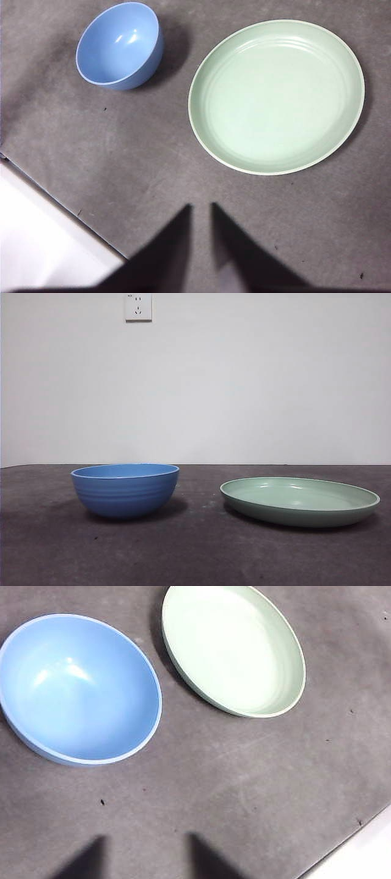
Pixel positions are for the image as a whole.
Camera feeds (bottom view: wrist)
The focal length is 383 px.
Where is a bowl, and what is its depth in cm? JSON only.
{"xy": [79, 687], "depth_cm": 35.7}
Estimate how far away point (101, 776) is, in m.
0.349
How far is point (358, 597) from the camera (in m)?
0.667
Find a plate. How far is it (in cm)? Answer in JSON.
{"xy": [233, 642], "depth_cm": 48.5}
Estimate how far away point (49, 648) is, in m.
0.338
